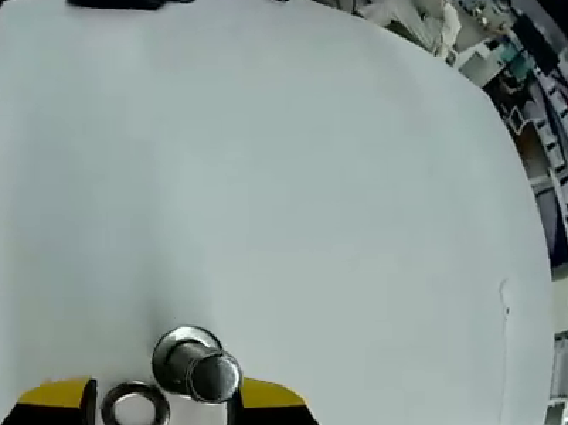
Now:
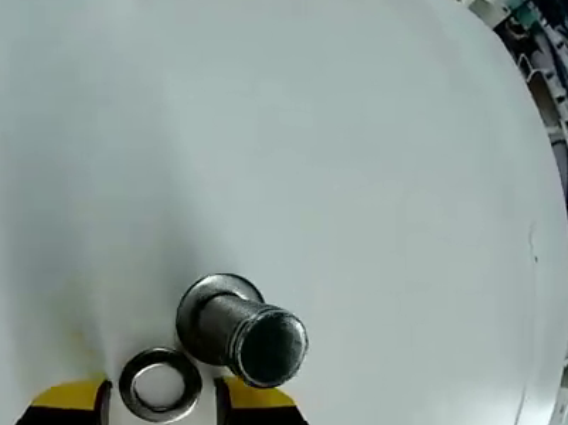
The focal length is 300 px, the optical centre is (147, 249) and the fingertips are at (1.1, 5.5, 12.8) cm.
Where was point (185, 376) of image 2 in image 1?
[156, 406]
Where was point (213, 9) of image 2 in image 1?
[210, 88]
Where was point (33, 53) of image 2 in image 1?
[52, 110]
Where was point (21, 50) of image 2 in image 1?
[43, 105]
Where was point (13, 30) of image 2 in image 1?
[37, 83]
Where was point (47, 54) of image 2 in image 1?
[64, 113]
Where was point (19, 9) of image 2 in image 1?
[43, 61]
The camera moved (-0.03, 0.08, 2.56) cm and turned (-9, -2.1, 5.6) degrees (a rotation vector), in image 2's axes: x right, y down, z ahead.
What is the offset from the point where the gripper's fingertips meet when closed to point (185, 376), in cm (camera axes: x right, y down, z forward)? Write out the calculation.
Match in image 1: (156, 406)
Lens distortion: too large to triangulate
Depth ≈ 11.2 cm
Right of the camera ≈ 1.5 cm
Down from the camera ≈ 5.1 cm
From the fingertips = (right, down, depth) - fingertips = (1.5, 5.1, 11.2) - (1.1, 5.5, 12.8) = (0.4, -0.4, -1.6) cm
Between the fingers? yes
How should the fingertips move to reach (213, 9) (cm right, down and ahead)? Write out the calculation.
Match in image 1: (210, 88)
Lens distortion: too large to triangulate
Depth ≈ 14.0 cm
Right of the camera ≈ 4.1 cm
Down from the camera ≈ -15.1 cm
From the fingertips = (right, down, depth) - fingertips = (4.1, -15.1, 14.0) - (1.1, 5.5, 12.8) = (3.0, -20.6, 1.2) cm
Between the fingers? no
